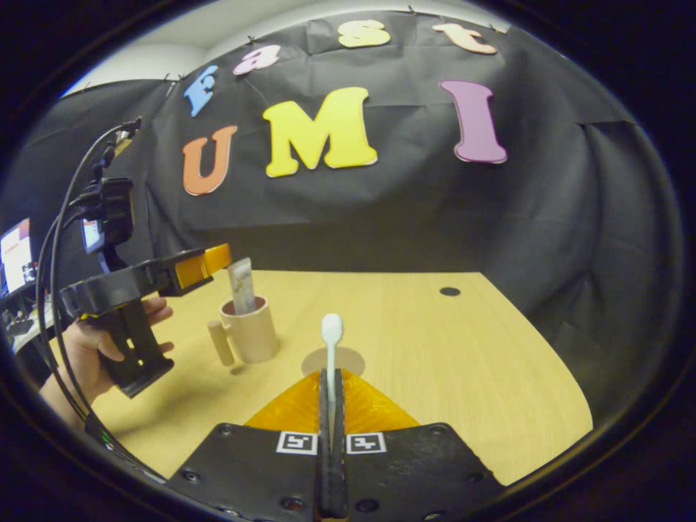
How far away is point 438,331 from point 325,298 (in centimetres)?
29.1

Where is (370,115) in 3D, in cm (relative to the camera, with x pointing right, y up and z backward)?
(7.5, 50.6, -57.9)

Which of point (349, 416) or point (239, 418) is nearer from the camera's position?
point (349, 416)

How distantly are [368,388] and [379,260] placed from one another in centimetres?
61.3

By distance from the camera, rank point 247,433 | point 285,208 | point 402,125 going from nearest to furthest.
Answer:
1. point 247,433
2. point 402,125
3. point 285,208

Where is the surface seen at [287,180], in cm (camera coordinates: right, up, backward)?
(-19.5, 30.3, -70.2)

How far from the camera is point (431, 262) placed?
0.685 m

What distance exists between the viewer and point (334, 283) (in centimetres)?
66.2

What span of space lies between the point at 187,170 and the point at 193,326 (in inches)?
34.33

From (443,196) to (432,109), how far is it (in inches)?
12.14

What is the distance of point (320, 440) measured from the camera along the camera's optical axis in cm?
6.5

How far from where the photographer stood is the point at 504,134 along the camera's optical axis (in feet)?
1.482

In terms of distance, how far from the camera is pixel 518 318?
38.5 centimetres

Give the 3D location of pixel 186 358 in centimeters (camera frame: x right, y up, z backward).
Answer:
(-29.5, -20.3, -31.5)

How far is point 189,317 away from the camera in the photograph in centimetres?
46.8

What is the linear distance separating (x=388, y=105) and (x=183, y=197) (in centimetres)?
97.2

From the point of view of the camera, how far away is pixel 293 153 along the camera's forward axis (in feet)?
2.219

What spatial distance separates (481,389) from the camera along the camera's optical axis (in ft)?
0.768

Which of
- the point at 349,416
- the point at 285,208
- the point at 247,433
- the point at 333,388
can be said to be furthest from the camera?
the point at 285,208

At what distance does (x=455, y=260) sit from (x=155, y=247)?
145.4 centimetres

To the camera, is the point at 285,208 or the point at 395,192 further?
the point at 285,208

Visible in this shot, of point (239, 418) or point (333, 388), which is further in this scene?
point (239, 418)

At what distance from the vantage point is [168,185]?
881mm
